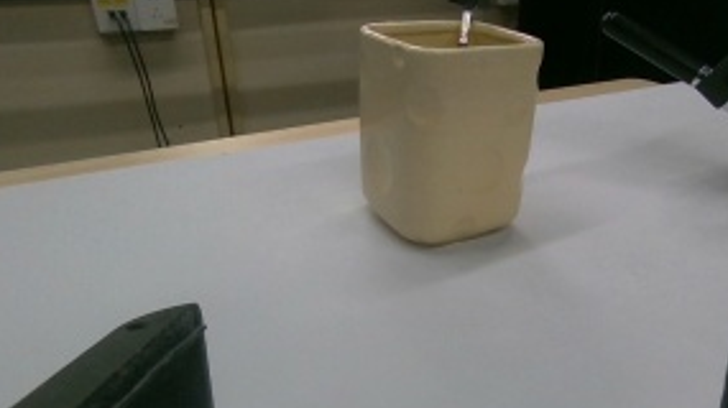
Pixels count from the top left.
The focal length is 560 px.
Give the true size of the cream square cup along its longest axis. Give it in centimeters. I'd guess 13.2 cm.
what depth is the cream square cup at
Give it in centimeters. Approximately 26.8 cm.
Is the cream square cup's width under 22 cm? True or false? True.
